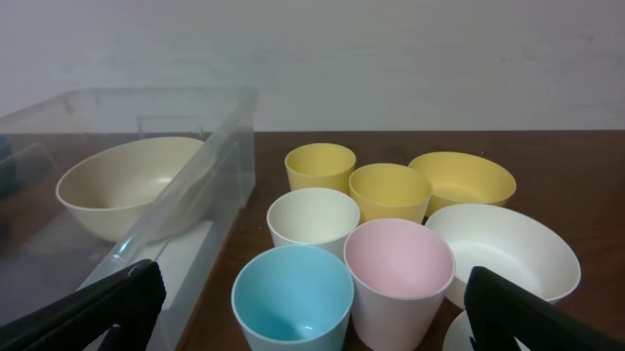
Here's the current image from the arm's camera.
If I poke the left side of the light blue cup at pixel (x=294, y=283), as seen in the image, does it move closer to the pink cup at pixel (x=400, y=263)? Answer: Yes.
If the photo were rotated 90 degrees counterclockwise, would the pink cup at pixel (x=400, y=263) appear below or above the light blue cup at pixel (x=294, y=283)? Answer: Above.
